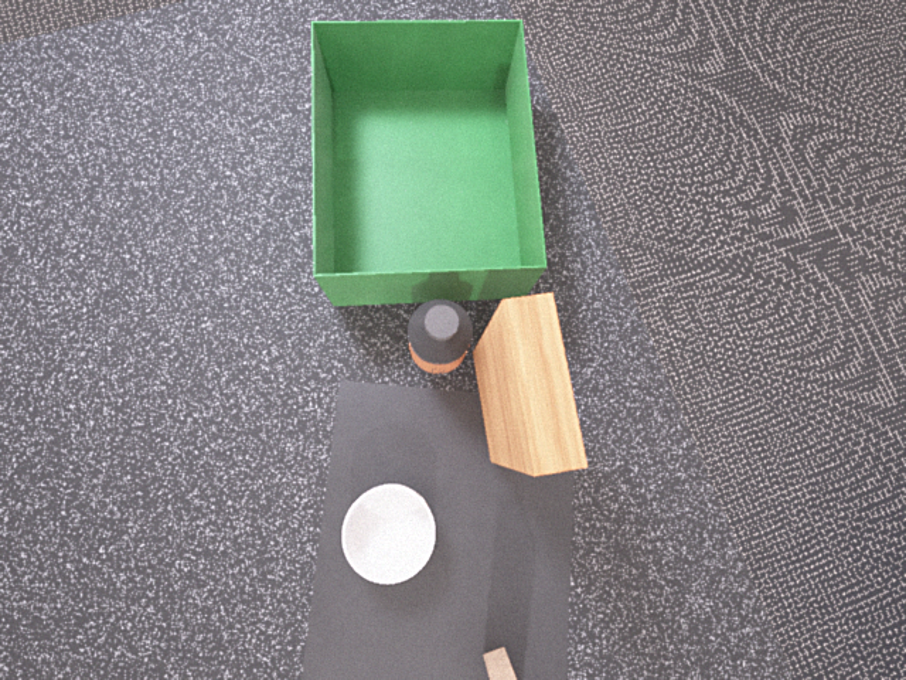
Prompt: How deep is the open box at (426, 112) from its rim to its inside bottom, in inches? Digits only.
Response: 4.2

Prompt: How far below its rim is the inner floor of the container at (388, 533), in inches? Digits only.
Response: 1.6

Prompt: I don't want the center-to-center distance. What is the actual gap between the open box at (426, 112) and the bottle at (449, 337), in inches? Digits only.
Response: 0.9

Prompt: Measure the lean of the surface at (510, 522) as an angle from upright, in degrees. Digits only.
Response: 90

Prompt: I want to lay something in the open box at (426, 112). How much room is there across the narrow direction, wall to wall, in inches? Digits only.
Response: 8.6

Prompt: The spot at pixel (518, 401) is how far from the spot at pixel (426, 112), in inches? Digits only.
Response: 17.2

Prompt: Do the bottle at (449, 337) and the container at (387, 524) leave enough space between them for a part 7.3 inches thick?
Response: No

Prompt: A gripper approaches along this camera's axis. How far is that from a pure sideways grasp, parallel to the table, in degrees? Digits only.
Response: 78

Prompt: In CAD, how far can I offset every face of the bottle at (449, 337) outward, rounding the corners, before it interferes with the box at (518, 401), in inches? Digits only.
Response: 0.3

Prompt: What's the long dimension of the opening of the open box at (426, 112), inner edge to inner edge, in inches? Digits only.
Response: 10.8

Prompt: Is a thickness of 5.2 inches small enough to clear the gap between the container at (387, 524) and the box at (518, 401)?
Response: No

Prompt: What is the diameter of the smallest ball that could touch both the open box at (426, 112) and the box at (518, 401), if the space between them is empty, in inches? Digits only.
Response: 2.3

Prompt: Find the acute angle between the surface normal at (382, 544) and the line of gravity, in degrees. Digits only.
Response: 0

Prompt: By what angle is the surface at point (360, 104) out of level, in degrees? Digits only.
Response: 0

